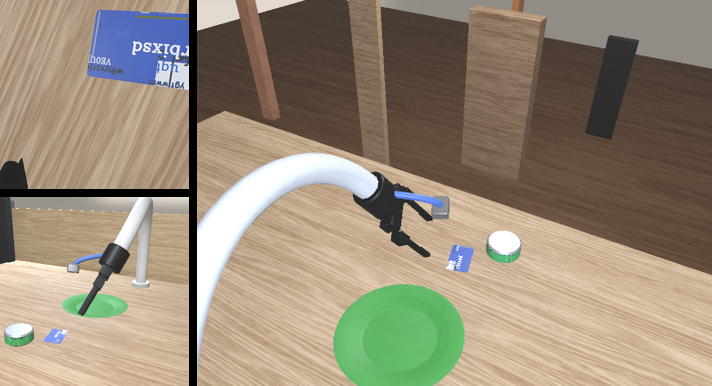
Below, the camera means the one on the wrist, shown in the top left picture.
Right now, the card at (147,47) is 10.4 cm from the gripper tips.
